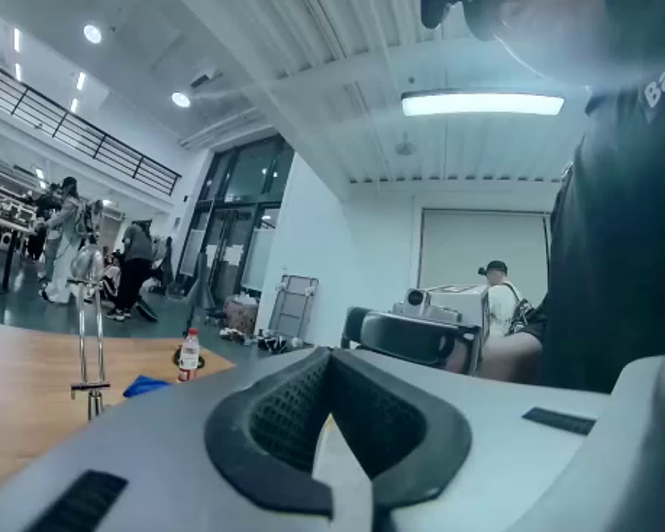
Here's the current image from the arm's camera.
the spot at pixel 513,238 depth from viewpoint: 250.7 cm
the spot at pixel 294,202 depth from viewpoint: 371.5 cm
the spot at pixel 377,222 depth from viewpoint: 309.3 cm
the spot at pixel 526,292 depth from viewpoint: 235.2 cm
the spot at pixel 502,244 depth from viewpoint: 255.5 cm
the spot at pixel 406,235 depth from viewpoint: 290.7 cm
